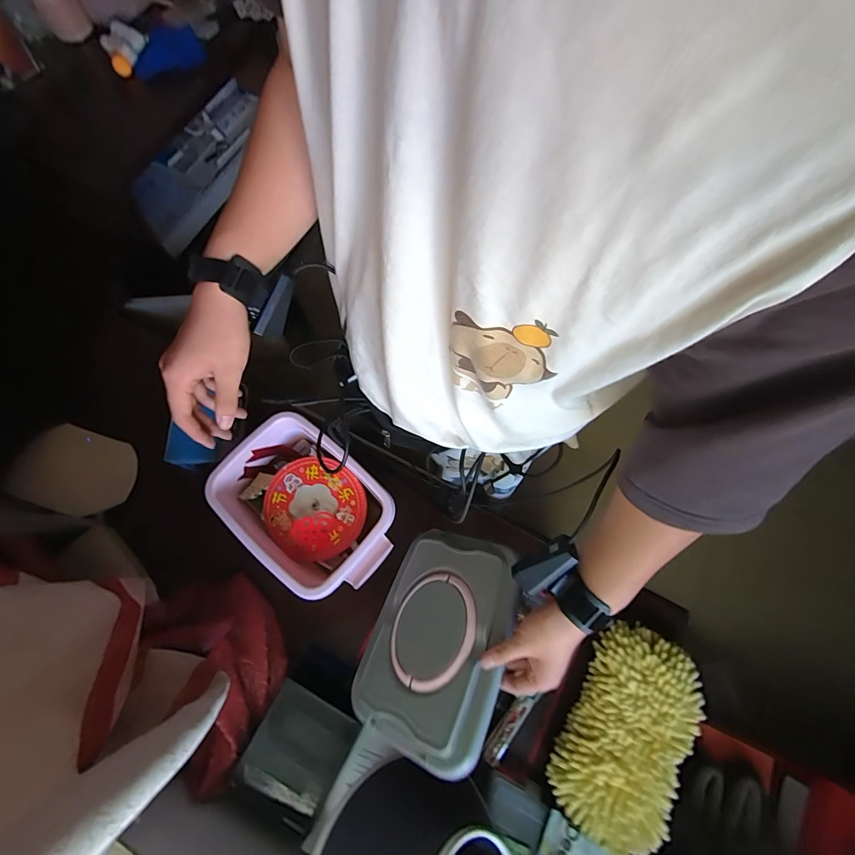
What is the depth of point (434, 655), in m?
0.475
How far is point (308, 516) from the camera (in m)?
0.584
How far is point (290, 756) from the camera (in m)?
0.496
